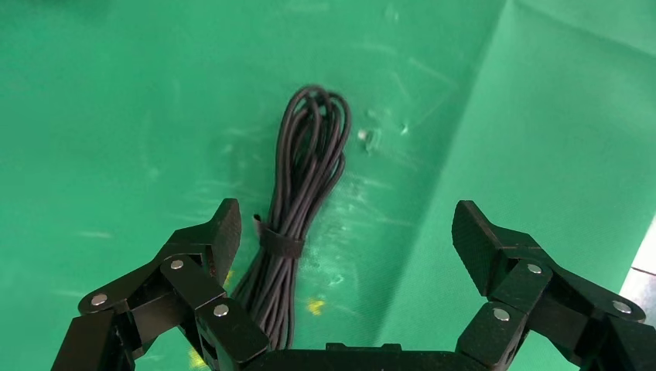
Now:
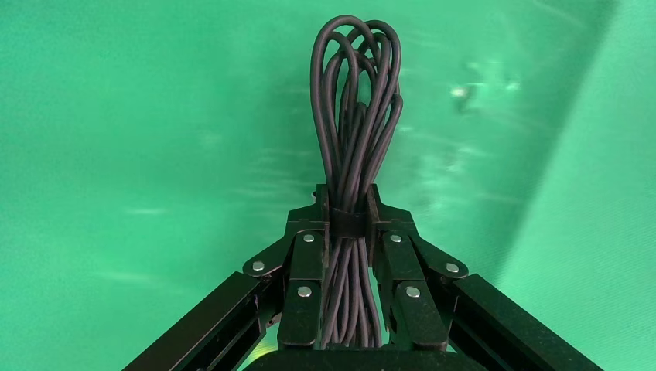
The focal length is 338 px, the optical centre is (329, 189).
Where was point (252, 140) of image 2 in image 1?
[188, 172]
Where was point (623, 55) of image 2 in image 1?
[486, 109]
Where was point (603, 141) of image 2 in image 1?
[475, 175]
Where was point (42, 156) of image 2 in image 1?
out of view
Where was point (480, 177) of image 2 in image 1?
[381, 204]
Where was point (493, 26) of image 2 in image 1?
[387, 83]
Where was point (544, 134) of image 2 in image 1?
[430, 169]
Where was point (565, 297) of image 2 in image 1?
[452, 303]
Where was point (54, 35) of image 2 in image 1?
out of view
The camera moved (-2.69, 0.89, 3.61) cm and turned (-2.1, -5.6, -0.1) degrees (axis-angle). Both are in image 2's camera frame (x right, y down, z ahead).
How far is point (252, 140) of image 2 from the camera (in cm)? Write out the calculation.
Match in image 1: (188, 172)
Lens distortion: small
Corrected for the turn = (188, 172) rotated by (2.1, 5.6, 0.1) degrees = (225, 160)
Parallax in x = 225 - 252 = -27 px
Pixels from centre = 225 - 329 = -104 px
Depth = (focal length × move right - pixels from centre × move ahead) / parallax = (338 × (-2.69) - (-104) × 3.61) / (-27) = (-909.22 - (-375.44)) / (-27) = -533.78 / (-27) = 19.8 cm
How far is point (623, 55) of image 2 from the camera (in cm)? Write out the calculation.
Match in image 1: (486, 109)
Lens distortion: small
Corrected for the turn = (486, 109) rotated by (2.1, 5.6, 0.1) degrees = (530, 91)
Parallax in x = 530 - 623 = -93 px
Pixels from centre = 530 - 329 = 201 px
Depth = (focal length × move right - pixels from centre × move ahead) / parallax = (338 × (-2.69) - 201 × 3.61) / (-93) = (-909.22 - 725.61) / (-93) = -1634.83 / (-93) = 17.6 cm
